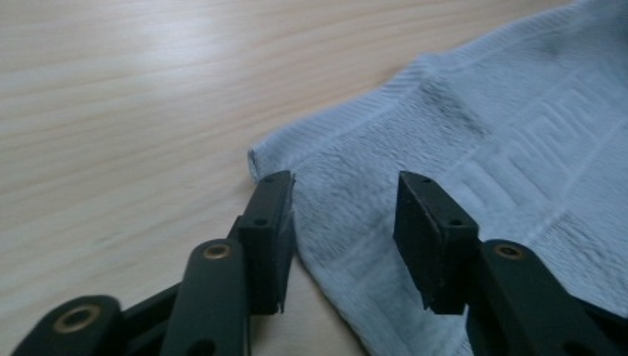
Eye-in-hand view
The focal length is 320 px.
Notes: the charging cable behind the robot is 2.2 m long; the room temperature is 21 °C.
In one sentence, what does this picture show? The picture shows two black gripper fingers near the corner of a light blue-grey towel on a pale wood-grain surface.
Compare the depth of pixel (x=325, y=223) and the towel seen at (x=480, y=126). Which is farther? towel seen at (x=480, y=126)
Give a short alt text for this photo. Black gripper over a towel corner
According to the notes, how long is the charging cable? 2.2 m
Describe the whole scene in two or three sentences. A light blue-grey towel lies on a pale wood-grain surface, with one corner pointing to the left. The towel has a raised geometric pattern along a woven band. Two black gripper fingers reach in from the bottom of the picture, on either side of the towel's edge.
